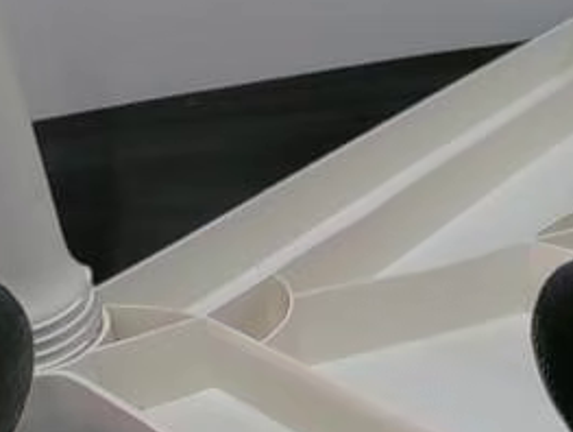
(1) Is it point [46, 430] or point [288, 286] that's closer to the camera?
Solution: Point [46, 430].
(2) From the camera's point of view, which is nearer: point [107, 358] or point [266, 22]?
Solution: Point [107, 358].
(3) How far into the scene is point [541, 114], counting from the camera?
Solution: About 43 centimetres.
(4) How far do you reckon point [288, 286] is from point [541, 114]?
Solution: About 18 centimetres.
(5) Depth estimate for point [327, 267], please.
Solution: About 33 centimetres.
(6) How far does the camera sit from point [456, 334]?
Solution: About 30 centimetres.
(7) How far is it from point [266, 22] over to point [327, 267]?
Solution: About 25 centimetres.
